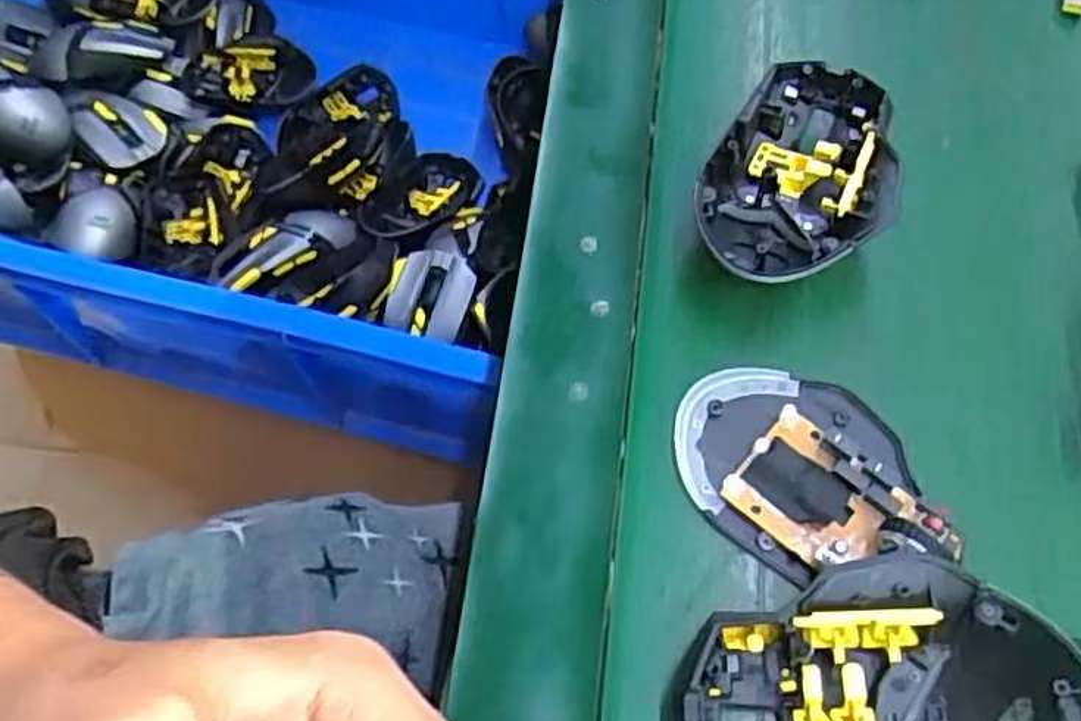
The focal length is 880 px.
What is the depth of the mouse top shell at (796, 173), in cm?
37.1
